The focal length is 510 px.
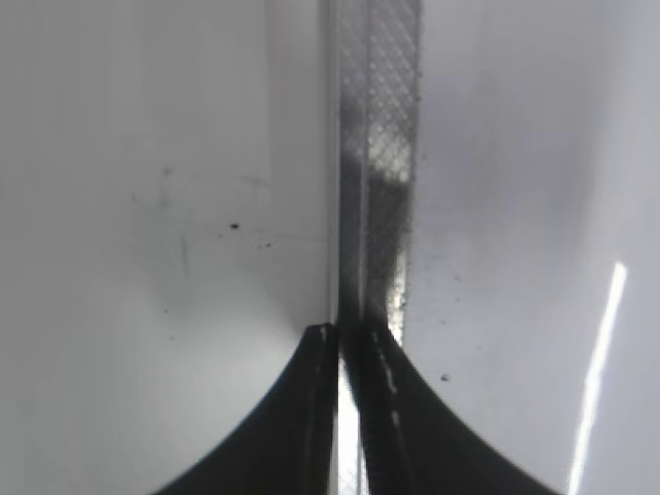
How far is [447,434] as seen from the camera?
7.5 centimetres

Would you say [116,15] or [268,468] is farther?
[116,15]

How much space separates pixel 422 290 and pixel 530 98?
0.050 metres

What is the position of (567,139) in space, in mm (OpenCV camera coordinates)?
(53, -20, 114)

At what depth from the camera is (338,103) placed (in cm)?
10.8

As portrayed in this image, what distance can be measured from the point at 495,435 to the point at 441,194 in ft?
0.235

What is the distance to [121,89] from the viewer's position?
3.76 inches

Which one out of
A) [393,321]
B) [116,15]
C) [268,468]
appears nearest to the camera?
[268,468]

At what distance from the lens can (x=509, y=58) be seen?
106 millimetres

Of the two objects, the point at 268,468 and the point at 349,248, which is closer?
the point at 268,468

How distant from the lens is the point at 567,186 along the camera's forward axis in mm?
119

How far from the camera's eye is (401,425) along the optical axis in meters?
0.077

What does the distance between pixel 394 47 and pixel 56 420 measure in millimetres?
112

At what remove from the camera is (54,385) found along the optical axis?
0.376ft

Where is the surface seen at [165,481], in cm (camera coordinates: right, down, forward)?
(-4.1, 6.2, 12.7)

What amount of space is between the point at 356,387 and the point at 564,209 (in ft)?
0.217

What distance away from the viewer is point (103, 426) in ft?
0.392

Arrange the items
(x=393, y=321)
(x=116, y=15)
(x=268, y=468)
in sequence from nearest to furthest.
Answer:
(x=268, y=468) → (x=116, y=15) → (x=393, y=321)

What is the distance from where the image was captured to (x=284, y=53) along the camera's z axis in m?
0.102

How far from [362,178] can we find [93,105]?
5.6 centimetres

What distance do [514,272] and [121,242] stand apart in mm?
91

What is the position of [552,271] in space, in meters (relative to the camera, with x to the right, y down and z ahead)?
(0.055, 0.010, 0.127)

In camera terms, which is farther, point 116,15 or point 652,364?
point 652,364
